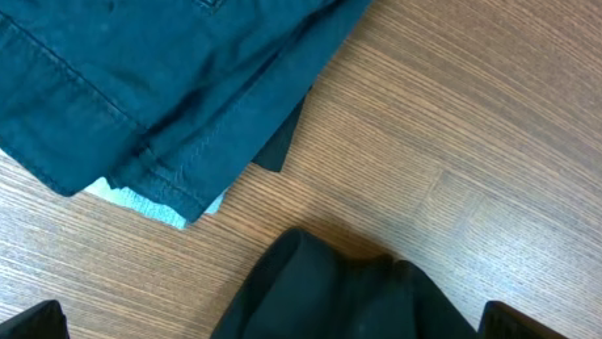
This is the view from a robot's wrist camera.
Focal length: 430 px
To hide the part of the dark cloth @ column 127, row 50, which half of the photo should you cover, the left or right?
Left.
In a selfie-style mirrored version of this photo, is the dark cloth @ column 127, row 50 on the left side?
No.
